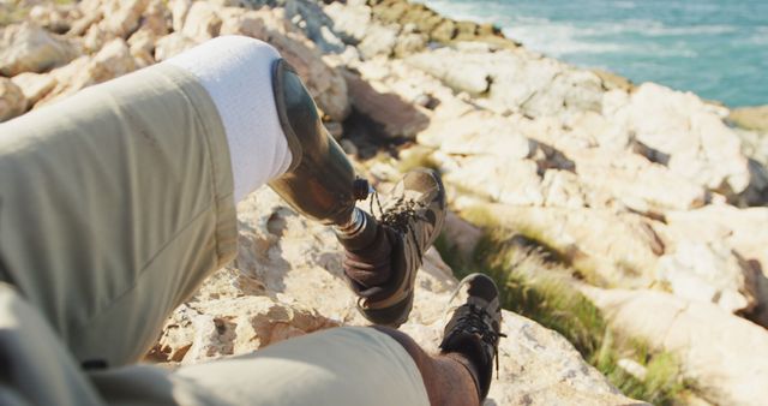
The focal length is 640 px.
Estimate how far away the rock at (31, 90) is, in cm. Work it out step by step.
Edges: (24, 97), (54, 76)
True span ~ 30.3 cm
Span in pixels = sqrt((54 - 24)**2 + (97 - 76)**2) = 37 px
Depth = focal length * true span / span in pixels = 640 * 30.3 / 37 = 524.1 cm
